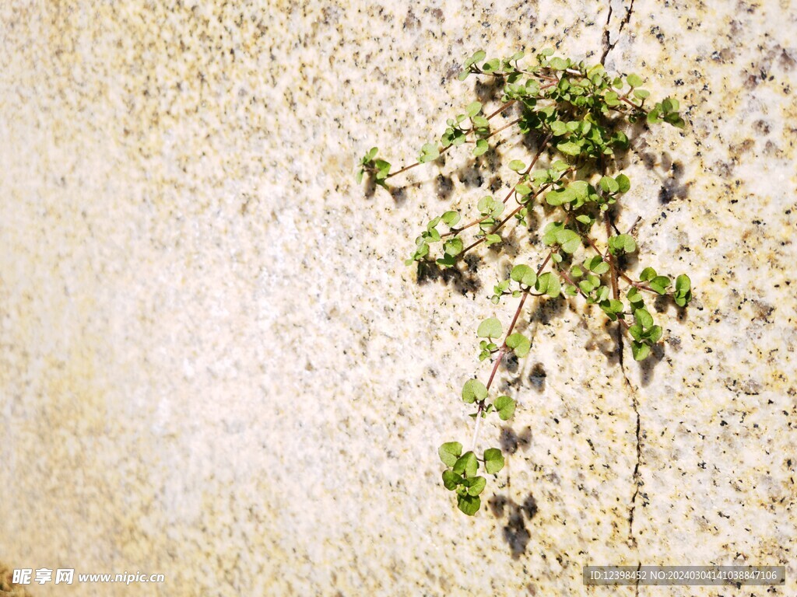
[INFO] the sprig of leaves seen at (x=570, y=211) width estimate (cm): 11.6
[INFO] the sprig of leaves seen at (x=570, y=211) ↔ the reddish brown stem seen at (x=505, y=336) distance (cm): 5.0
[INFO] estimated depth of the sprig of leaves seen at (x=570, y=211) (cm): 24.6
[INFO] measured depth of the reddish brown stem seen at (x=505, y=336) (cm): 25.9
